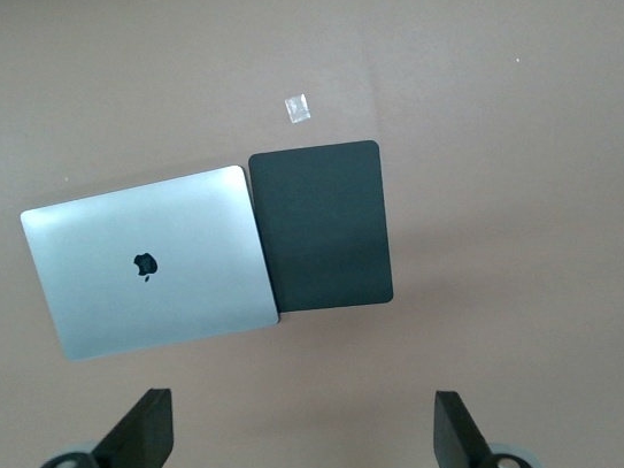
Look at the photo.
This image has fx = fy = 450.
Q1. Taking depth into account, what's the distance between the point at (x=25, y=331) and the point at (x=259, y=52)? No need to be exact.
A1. About 496 mm.

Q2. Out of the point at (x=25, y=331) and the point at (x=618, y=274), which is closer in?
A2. The point at (x=618, y=274).

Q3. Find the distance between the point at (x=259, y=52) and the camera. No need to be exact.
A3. About 533 mm.

